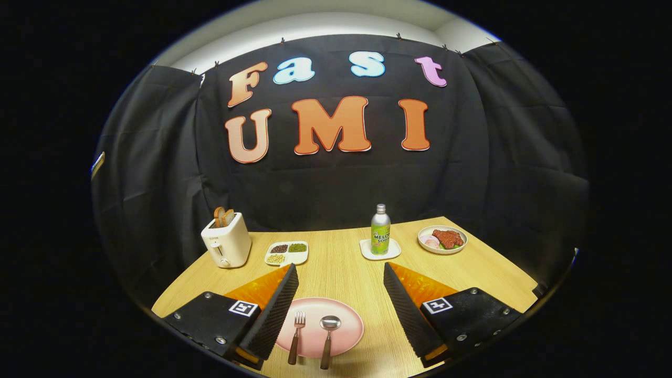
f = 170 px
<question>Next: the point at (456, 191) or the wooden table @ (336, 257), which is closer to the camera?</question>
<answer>Pretty sure it's the wooden table @ (336, 257).</answer>
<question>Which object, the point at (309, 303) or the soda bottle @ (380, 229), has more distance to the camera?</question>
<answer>The soda bottle @ (380, 229).</answer>
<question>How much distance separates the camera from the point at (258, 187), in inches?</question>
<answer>33.7 in.</answer>
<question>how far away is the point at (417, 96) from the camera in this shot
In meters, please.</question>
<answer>Looks like 0.678 m.</answer>
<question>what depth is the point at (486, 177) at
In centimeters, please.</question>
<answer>Around 78.1 cm.</answer>
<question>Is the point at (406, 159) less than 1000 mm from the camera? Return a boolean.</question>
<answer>true</answer>
